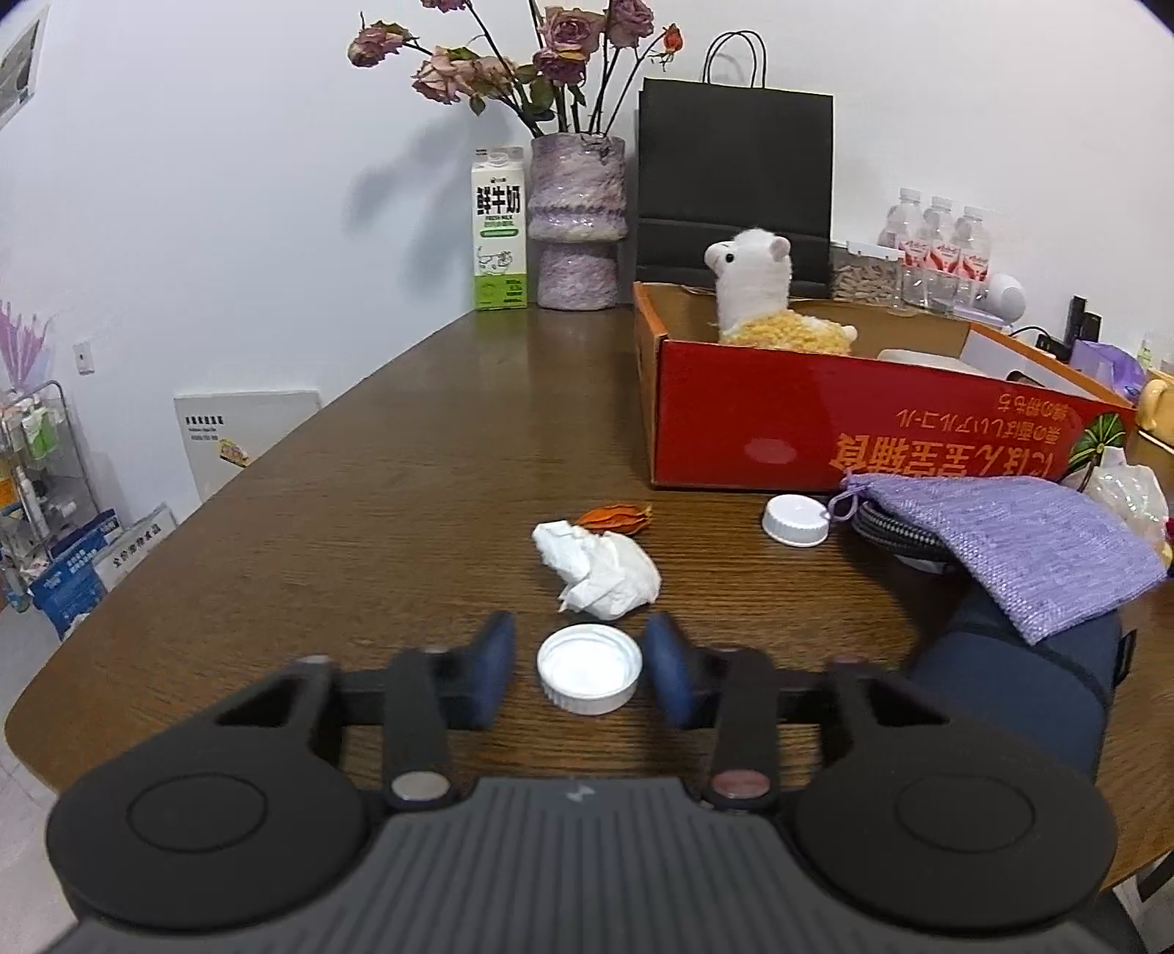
From where the camera sits, is the black paper bag seen at [727, 160] farther or closer than the white lid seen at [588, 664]?
(a) farther
(b) closer
Answer: a
which direction in depth does the milk carton seen at [499, 173] travel to get to the cardboard box seen at [743, 419]: farther from the camera or closer to it?
(a) closer
(b) farther
Answer: a
Going by the image alone, is the black paper bag seen at [727, 160] on the right or the left of the milk carton seen at [499, 173]?
(a) right
(b) left
Answer: a
